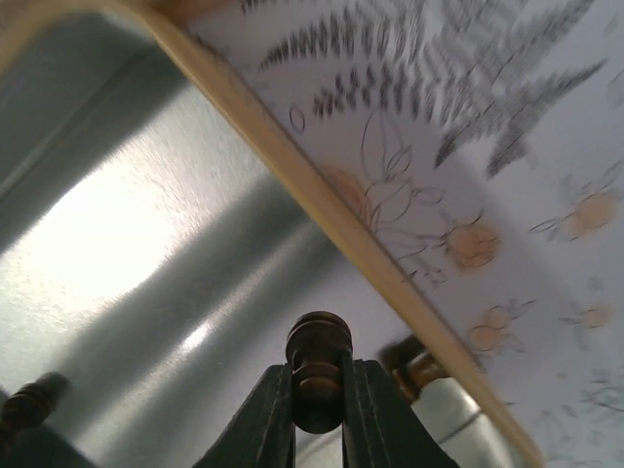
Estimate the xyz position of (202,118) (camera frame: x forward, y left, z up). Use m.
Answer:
(0.140, 0.036, 0.038)

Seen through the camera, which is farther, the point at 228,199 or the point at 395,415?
the point at 228,199

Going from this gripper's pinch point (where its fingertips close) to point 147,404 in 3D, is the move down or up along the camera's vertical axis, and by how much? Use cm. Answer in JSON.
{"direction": "down", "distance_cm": 3.5}

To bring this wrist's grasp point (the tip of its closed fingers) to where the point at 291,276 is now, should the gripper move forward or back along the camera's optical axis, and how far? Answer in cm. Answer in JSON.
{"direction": "forward", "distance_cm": 5.9}

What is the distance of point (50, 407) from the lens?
6.70 inches

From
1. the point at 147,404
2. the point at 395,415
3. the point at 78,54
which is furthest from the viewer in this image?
the point at 147,404

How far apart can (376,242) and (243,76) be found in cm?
7.3

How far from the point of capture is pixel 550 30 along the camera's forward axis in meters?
0.132

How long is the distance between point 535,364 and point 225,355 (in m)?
0.123

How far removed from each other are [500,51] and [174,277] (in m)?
0.136

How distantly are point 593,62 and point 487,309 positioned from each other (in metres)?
0.091

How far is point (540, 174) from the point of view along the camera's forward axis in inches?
5.67

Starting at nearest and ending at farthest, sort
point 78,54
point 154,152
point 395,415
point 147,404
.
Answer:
point 395,415 < point 78,54 < point 154,152 < point 147,404

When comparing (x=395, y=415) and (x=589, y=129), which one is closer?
(x=395, y=415)

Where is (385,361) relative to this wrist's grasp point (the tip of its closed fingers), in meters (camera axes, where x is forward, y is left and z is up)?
(0.067, -0.026, -0.015)

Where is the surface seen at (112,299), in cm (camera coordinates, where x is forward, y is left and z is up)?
(15.8, 7.6, -2.5)

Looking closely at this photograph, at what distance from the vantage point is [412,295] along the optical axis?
0.156 metres

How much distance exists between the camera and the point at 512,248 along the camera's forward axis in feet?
0.498

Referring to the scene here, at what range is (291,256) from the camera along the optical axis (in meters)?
0.152

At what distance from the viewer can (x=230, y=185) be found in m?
0.146

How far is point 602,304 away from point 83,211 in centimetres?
19.6

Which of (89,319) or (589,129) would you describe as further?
(89,319)

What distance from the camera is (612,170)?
5.63 inches

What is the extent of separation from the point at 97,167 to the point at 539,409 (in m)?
0.195

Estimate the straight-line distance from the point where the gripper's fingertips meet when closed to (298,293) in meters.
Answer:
0.063

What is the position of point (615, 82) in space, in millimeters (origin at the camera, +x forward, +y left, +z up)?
(135, -100, 50)

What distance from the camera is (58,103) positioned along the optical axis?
132 mm
